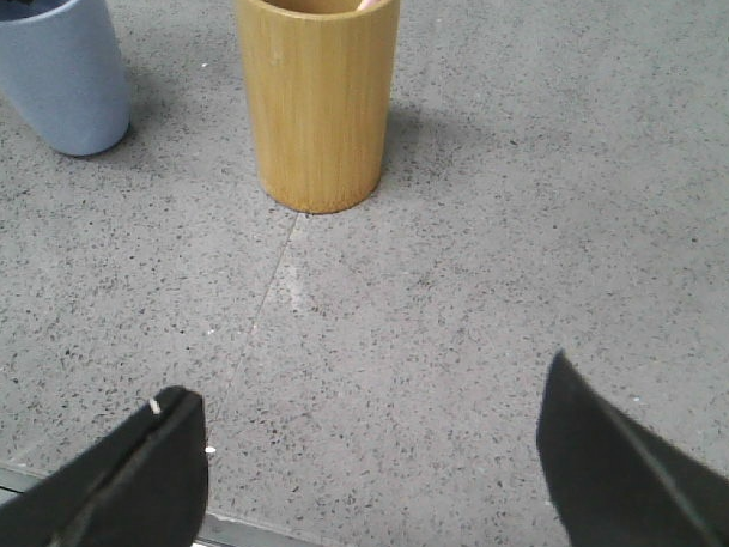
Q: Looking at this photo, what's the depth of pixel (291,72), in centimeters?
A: 27.8cm.
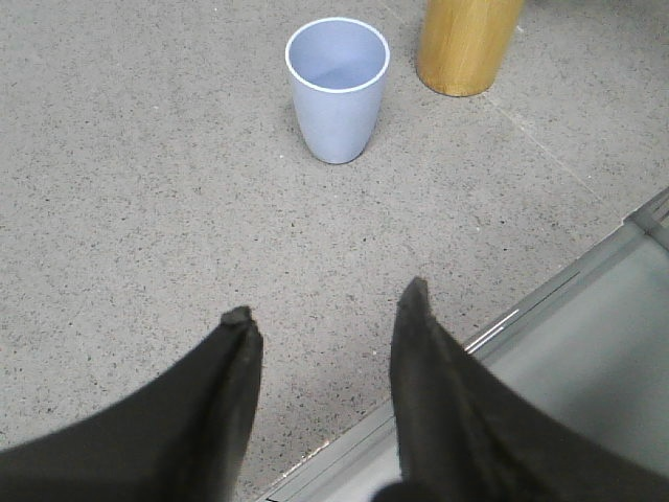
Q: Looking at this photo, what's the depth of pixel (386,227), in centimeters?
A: 43.3cm.
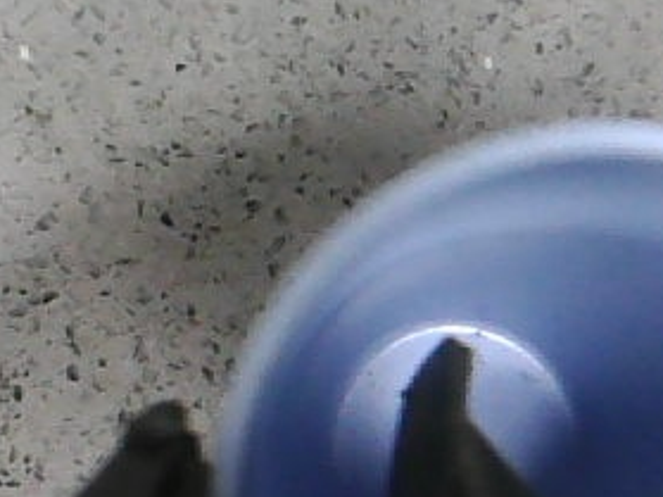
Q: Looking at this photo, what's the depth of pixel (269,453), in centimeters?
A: 13.2cm.
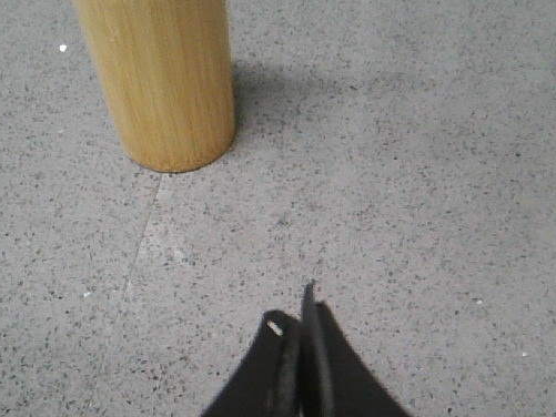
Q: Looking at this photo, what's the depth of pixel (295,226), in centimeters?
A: 33.8cm.
